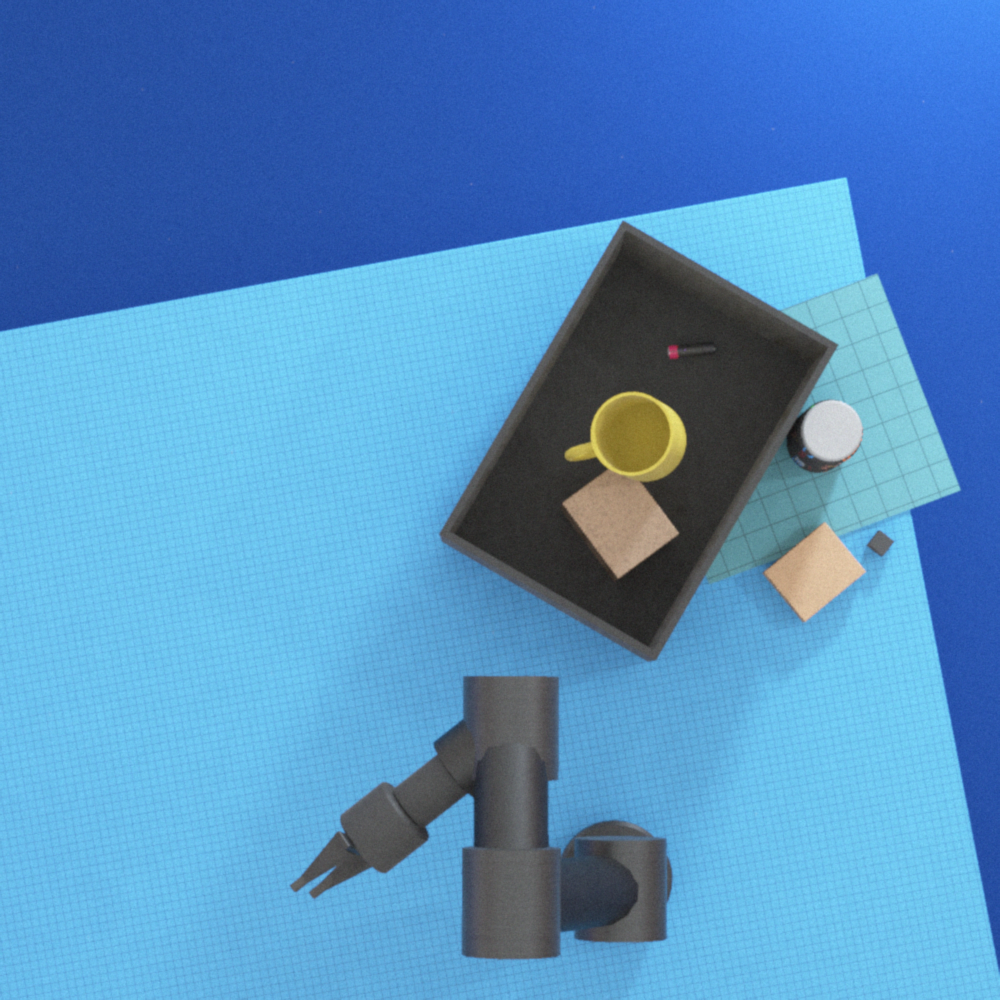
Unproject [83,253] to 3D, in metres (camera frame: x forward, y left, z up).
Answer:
(3.980, 0.542, 0.321)

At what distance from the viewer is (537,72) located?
13.108 ft

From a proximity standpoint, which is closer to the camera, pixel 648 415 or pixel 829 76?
pixel 648 415

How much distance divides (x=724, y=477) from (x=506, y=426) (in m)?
0.294

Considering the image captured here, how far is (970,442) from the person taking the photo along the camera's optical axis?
396.7 centimetres

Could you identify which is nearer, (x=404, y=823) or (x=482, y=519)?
(x=404, y=823)

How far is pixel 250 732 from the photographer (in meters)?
3.331

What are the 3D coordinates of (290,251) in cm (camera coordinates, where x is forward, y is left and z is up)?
(398.0, 27.3, 32.3)

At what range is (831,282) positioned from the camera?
3.362m

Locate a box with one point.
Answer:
(618, 522)

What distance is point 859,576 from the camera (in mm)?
3314

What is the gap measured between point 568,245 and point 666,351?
15.9 cm

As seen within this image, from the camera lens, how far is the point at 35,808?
130.92 inches

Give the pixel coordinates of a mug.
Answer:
[634, 437]

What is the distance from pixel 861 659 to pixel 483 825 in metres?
0.578

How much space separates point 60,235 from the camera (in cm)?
398.1

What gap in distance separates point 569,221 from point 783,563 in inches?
32.49

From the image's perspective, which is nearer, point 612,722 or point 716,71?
point 612,722

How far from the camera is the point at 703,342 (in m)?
3.343
